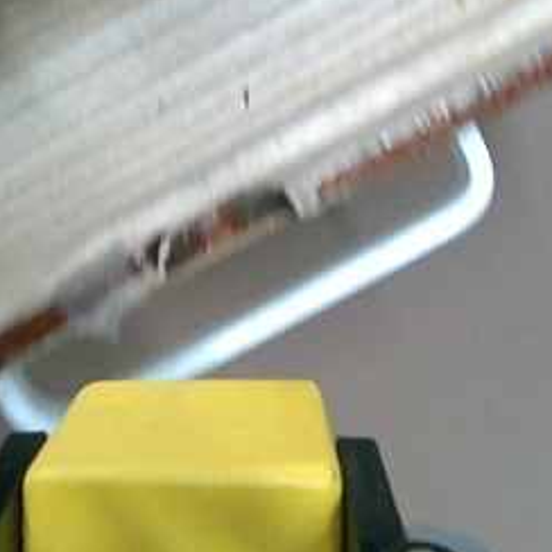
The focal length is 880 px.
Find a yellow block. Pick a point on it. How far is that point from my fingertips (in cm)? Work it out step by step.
Where the fingertips would meet: at (196, 485), depth ≈ 16.4 cm
Yellow block: at (182, 501), depth ≈ 13.5 cm
Forward = object depth − fingertip depth = 13.5 − 16.4 = -2.9 cm
Right of the fingertips ≈ 0.0 cm
Down from the fingertips ≈ -0.8 cm
Straight-line distance = √(forward² + right² + down²) = √((-2.9)² + 0.0² + (-0.8)²) = 3.0 cm
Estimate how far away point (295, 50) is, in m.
0.291
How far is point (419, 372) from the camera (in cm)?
42.1
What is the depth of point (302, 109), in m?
0.291
